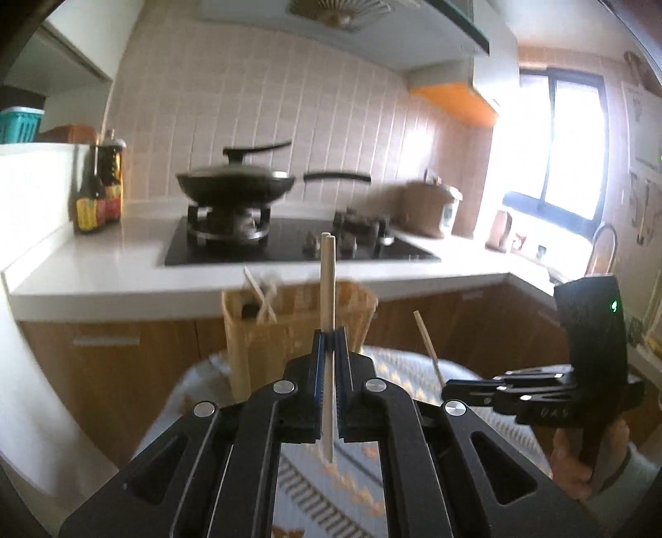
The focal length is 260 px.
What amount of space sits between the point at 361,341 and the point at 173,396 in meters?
0.280

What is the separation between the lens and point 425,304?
2.090ft

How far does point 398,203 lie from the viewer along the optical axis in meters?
1.190

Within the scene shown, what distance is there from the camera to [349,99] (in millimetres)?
864

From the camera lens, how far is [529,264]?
3.571 feet

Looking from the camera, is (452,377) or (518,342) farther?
(518,342)

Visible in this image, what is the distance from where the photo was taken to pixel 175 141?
0.652 meters

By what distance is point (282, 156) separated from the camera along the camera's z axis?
86.0cm

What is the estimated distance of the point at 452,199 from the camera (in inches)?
38.02

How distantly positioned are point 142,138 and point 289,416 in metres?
0.947

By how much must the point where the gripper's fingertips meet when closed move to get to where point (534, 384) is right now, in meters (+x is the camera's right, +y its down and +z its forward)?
(0.171, 0.057, 0.017)

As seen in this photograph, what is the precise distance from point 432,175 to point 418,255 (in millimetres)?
772

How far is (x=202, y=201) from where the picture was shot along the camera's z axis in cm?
50.8

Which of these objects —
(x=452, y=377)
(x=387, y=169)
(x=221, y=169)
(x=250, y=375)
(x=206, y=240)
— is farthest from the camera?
(x=387, y=169)

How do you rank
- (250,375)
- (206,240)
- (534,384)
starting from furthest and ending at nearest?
(206,240) → (250,375) → (534,384)

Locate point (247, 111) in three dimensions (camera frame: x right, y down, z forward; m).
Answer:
(-0.293, -0.571, 0.724)

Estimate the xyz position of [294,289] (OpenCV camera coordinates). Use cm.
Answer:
(-4.7, 1.9, 32.8)

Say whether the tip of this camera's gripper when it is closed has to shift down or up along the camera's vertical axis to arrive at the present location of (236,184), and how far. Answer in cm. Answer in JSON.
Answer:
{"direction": "up", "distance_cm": 22.0}

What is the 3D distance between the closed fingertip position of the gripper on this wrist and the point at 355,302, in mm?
228

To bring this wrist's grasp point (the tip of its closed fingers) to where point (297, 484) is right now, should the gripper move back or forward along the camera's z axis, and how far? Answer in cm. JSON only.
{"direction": "forward", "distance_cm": 7.5}

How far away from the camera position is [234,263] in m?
0.437

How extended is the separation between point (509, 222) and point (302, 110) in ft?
3.702

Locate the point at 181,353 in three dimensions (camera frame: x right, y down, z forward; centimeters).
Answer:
(-25.8, 13.6, 37.0)

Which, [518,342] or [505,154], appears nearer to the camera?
[518,342]

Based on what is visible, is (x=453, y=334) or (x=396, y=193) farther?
(x=396, y=193)

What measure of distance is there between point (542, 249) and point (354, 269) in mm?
1349

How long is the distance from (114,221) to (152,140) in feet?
0.982
